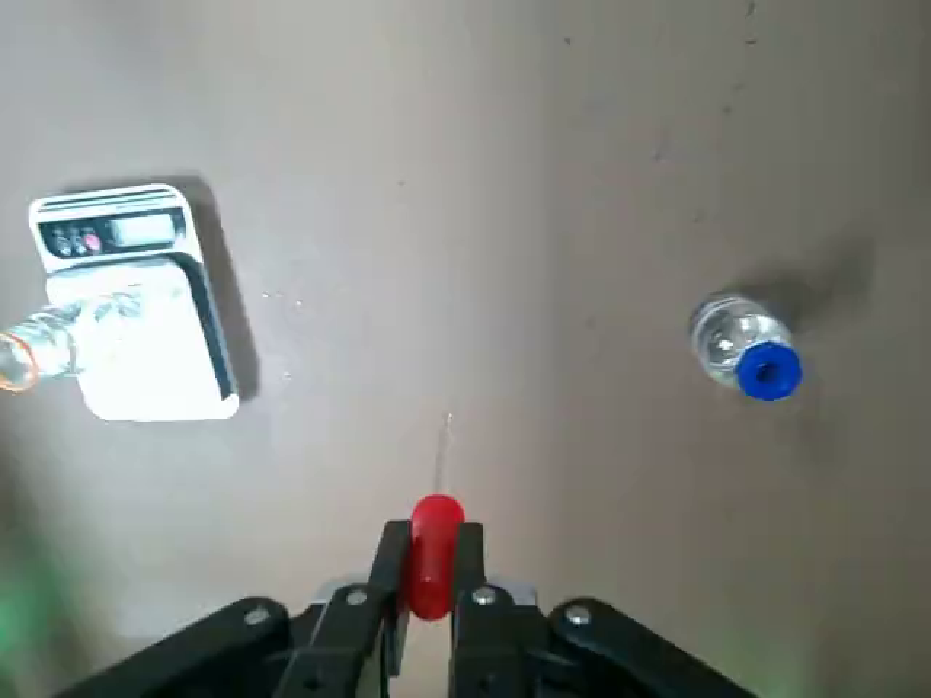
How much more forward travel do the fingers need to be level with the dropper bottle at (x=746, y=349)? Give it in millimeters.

195 millimeters

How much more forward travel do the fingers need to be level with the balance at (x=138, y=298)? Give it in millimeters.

319 millimeters

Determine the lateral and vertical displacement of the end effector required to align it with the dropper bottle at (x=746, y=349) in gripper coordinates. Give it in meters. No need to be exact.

right by 0.18 meters, up by 0.03 meters

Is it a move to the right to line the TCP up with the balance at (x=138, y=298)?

no

